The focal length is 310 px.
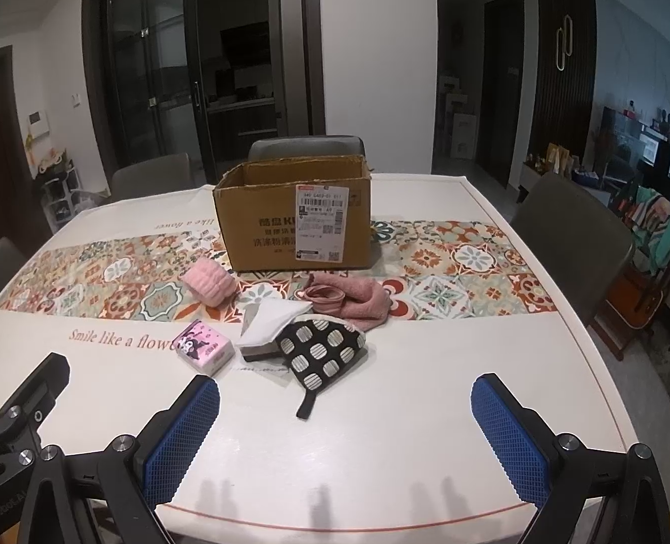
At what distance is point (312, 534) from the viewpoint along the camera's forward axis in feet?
0.653

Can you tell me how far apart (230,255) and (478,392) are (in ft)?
1.497

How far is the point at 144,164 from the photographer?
90.5 centimetres

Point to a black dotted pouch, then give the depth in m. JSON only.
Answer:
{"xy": [321, 348], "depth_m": 0.336}

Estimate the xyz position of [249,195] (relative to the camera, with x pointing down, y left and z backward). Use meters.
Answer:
(-0.110, 0.123, -0.426)

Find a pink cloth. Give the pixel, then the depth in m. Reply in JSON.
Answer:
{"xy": [352, 298], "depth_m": 0.419}

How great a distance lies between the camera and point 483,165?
10.496 feet

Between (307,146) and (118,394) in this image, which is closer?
(118,394)

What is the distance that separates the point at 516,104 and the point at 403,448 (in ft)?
10.187

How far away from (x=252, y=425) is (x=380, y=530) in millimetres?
171

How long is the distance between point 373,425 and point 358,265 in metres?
0.268

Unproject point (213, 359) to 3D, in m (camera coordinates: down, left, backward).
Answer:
(0.104, 0.146, -0.341)

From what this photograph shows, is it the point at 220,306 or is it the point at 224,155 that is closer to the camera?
the point at 220,306

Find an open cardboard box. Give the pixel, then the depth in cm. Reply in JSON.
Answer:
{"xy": [296, 218], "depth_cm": 44.8}

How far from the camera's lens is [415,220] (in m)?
0.632

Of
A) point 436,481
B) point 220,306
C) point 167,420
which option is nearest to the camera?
point 167,420

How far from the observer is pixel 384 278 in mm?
482

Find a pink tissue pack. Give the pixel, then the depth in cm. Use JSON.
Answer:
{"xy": [204, 346], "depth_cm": 35.0}

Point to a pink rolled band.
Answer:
(209, 283)

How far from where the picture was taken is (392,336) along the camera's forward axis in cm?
38.5

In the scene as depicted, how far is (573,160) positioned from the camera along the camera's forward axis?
1.873 meters

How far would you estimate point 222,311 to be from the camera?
437 mm
